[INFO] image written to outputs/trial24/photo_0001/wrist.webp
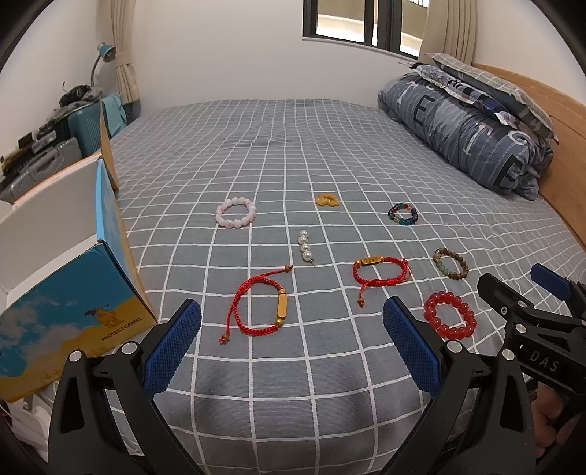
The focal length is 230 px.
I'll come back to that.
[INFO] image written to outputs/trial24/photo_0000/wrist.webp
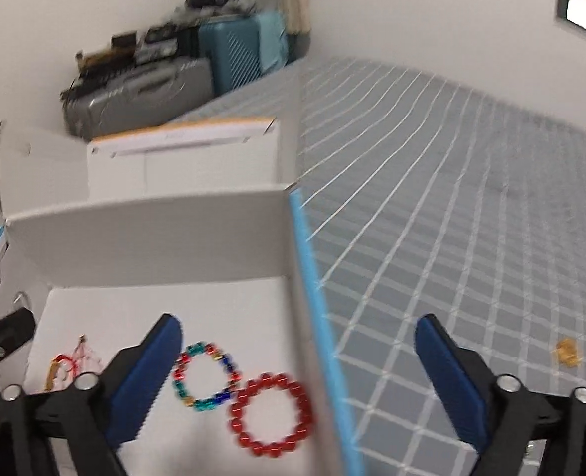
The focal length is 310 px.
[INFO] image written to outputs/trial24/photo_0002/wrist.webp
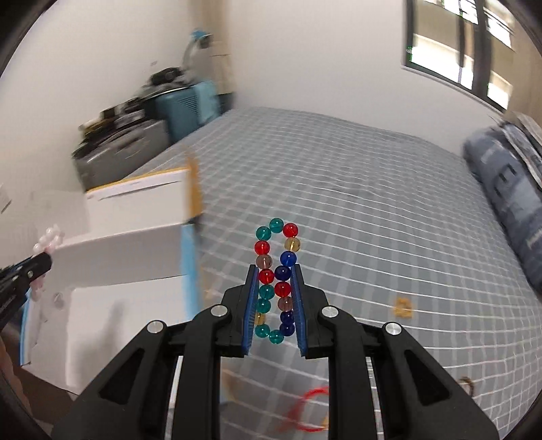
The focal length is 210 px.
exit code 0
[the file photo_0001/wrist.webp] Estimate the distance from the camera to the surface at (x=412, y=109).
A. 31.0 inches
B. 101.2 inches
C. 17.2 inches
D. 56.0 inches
A.

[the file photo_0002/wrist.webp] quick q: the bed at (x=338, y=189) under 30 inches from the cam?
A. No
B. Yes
B.

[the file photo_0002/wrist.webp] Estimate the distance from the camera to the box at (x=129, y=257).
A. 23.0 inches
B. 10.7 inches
B.

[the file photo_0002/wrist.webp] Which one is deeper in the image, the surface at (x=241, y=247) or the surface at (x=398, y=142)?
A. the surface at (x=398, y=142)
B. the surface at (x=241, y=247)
A.

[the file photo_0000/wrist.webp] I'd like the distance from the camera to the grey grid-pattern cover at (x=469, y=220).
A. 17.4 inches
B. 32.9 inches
A.

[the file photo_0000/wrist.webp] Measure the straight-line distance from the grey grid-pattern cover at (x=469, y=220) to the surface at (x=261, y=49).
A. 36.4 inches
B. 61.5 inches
A.

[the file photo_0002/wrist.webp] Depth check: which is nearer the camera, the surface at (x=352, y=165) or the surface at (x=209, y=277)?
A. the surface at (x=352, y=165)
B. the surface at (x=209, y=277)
B.

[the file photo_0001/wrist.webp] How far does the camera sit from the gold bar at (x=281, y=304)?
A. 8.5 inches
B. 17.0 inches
A.

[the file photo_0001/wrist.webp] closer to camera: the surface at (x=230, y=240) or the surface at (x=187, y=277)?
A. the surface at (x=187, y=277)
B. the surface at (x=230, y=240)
A.

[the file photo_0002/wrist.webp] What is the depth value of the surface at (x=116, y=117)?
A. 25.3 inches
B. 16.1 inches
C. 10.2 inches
A.

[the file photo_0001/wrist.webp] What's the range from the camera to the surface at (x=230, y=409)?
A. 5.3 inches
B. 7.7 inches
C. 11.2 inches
A.

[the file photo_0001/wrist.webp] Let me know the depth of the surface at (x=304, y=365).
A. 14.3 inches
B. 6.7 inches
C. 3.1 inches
B.

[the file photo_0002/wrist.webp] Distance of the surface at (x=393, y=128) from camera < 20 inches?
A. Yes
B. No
B.

